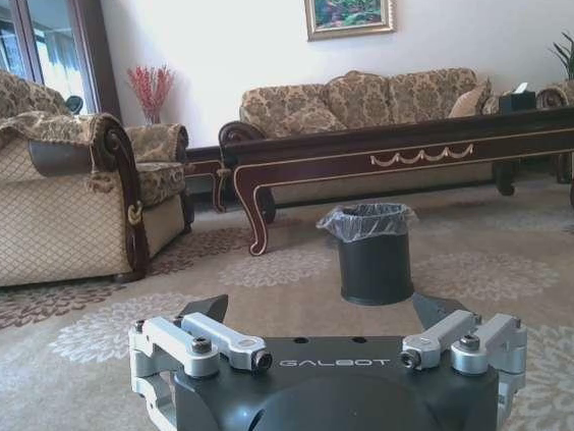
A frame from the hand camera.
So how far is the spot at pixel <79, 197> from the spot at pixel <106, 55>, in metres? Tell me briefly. ~2.52 m
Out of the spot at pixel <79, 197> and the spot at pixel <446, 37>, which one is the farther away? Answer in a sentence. It would be the spot at pixel <446, 37>.
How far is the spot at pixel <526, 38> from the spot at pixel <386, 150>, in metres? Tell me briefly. Close to 2.87 m.
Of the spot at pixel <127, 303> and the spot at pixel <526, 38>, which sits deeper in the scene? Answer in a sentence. The spot at pixel <526, 38> lies farther out.
